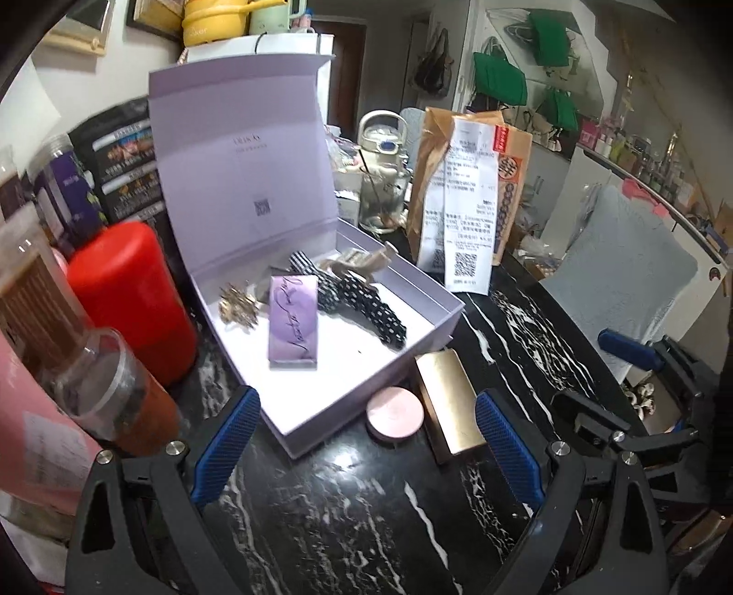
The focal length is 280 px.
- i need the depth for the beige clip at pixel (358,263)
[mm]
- 316 mm
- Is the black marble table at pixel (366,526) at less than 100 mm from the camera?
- no
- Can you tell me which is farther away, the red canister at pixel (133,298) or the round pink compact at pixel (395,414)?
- the round pink compact
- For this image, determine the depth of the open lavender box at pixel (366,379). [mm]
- 216 mm
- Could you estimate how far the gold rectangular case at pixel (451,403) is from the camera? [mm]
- 228 mm
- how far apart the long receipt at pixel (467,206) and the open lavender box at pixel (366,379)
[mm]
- 276 mm
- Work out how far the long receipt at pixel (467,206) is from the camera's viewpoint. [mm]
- 351 mm
